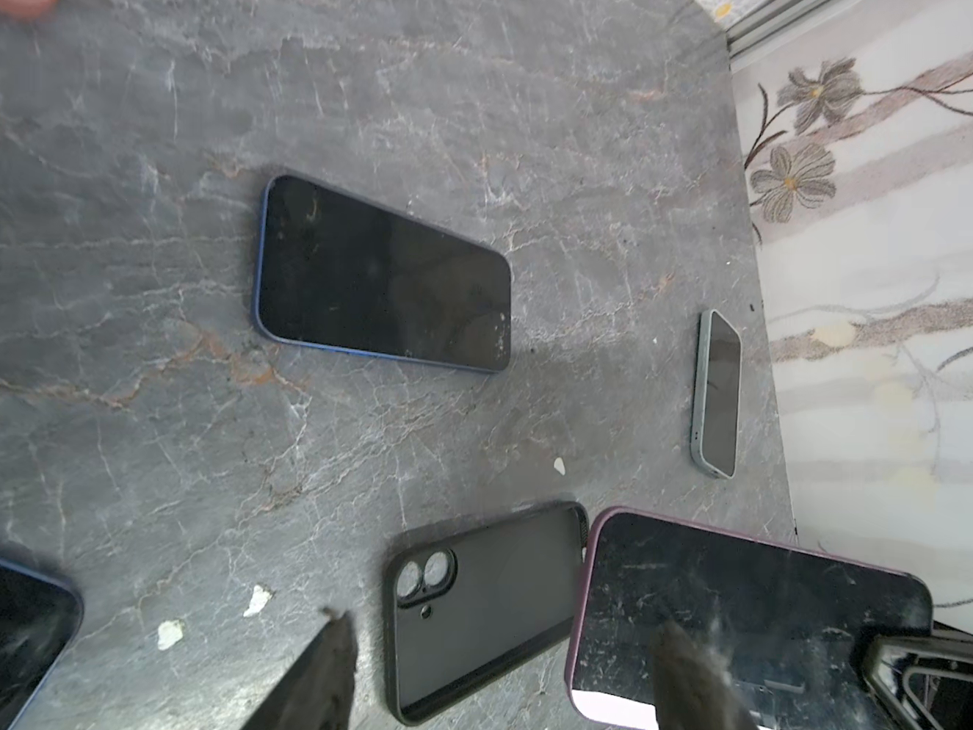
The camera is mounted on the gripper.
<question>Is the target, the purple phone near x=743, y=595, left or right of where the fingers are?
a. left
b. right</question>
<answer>b. right</answer>
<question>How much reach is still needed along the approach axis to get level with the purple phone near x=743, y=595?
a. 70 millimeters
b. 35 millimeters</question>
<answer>a. 70 millimeters</answer>
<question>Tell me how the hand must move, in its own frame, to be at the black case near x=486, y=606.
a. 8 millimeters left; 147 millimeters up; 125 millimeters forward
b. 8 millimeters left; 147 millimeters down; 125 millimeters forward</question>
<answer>b. 8 millimeters left; 147 millimeters down; 125 millimeters forward</answer>
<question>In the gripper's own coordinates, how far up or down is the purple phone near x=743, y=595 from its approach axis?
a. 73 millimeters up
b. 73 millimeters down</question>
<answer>b. 73 millimeters down</answer>
